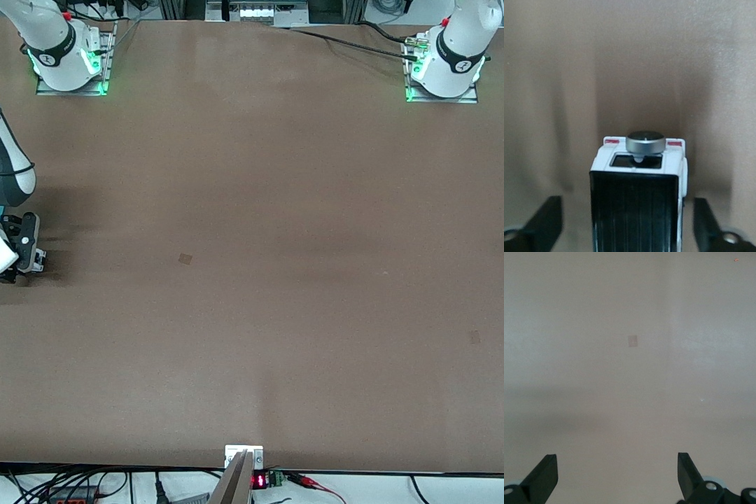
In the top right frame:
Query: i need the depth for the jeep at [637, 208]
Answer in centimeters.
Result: 12.3cm.
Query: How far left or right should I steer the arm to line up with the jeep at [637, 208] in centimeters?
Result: Right 0.6cm.
